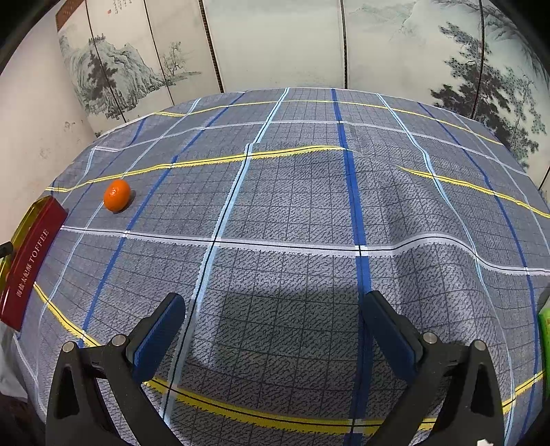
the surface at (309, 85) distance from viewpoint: 0.642 meters.
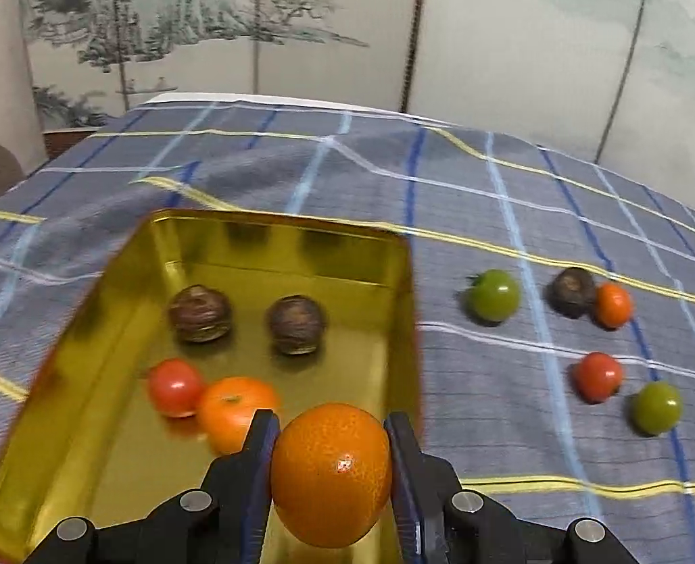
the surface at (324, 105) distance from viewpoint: 0.603 meters.
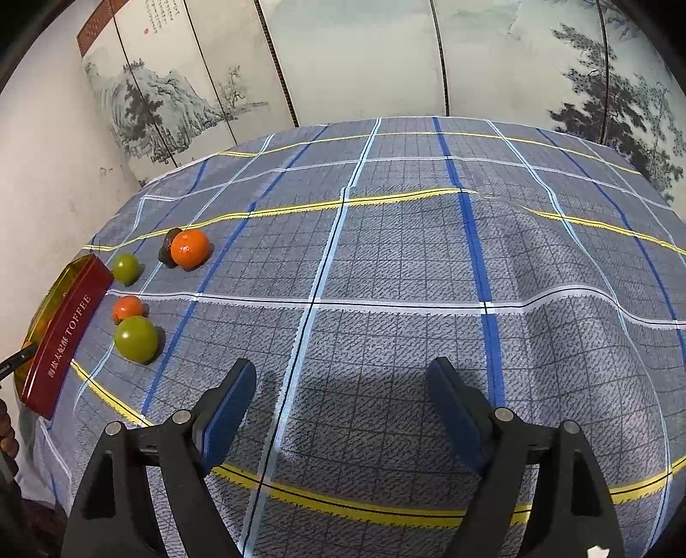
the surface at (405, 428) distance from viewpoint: 0.104 meters.
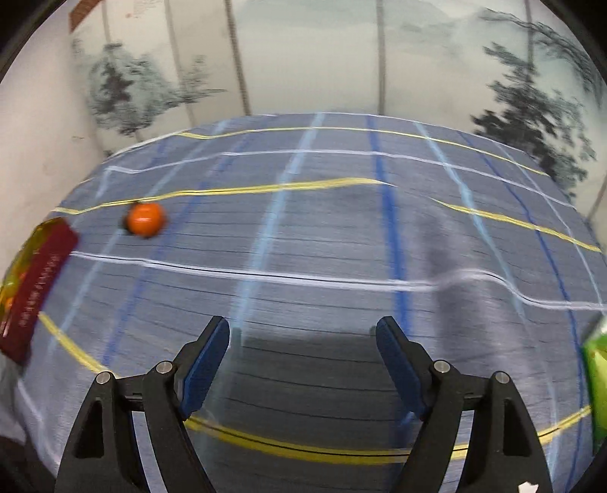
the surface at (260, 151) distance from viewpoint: 0.315 meters.
